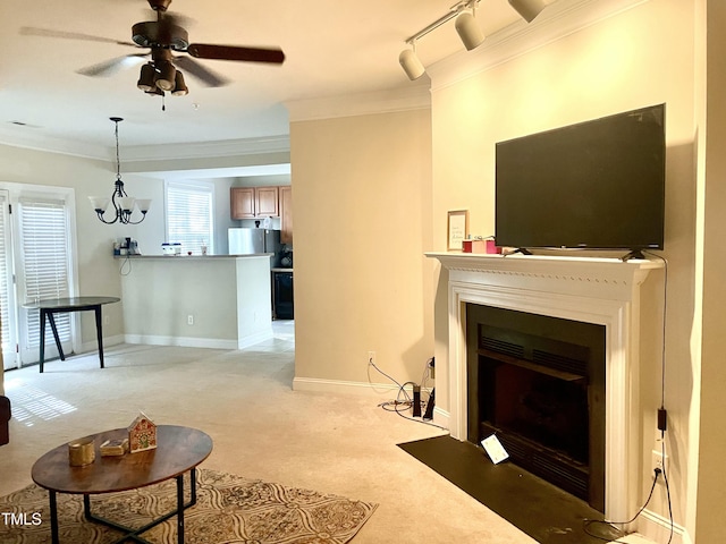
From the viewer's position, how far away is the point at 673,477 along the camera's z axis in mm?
2219

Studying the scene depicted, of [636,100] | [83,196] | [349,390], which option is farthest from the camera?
[83,196]

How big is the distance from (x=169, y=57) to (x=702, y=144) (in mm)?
2429

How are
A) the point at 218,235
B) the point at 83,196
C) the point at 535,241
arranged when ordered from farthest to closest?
the point at 218,235 > the point at 83,196 > the point at 535,241

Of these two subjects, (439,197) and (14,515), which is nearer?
(14,515)

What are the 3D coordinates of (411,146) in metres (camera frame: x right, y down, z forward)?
(0.39, -1.01, 4.21)

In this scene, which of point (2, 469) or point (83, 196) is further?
point (83, 196)

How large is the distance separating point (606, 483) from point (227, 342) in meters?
4.98

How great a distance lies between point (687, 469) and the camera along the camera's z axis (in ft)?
6.97

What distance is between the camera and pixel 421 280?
4.27 metres

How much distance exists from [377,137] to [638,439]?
292cm

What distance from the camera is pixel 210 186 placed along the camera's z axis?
8.95 meters

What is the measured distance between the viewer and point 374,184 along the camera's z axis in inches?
171

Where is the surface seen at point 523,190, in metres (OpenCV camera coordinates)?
(0.86, -0.43, 2.81)

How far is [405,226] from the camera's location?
4.28 meters

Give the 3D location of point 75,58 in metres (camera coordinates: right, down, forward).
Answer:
(-1.84, -1.37, 3.35)

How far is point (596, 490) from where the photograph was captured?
2.54 metres

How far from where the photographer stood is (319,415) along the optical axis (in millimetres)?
4004

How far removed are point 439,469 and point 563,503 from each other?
70 centimetres

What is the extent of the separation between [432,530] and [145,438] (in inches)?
55.1

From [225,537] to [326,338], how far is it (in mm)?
2322

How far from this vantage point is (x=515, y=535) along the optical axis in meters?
2.38

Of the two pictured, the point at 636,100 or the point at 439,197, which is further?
the point at 439,197
